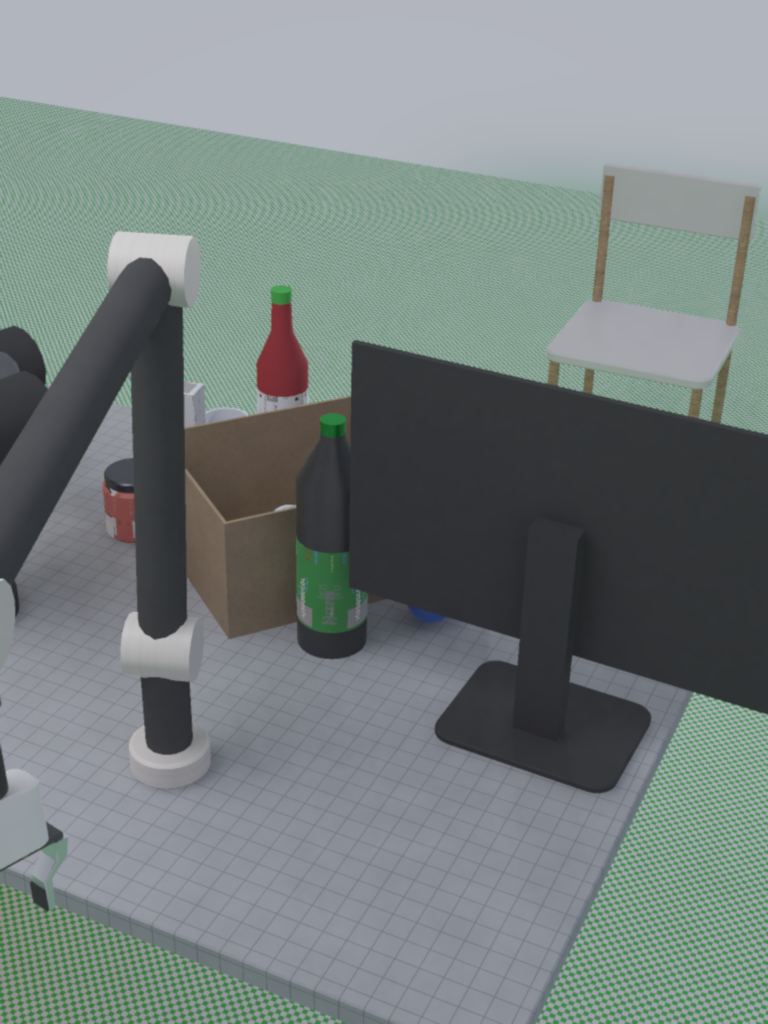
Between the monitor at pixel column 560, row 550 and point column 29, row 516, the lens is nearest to point column 29, row 516.
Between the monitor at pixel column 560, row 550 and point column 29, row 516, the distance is 64 cm.
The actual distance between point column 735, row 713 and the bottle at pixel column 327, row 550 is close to 178 cm.
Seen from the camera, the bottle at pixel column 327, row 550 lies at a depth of 171 cm.
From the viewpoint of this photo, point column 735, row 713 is 322 cm away.
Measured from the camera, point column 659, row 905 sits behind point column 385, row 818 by 117 cm.
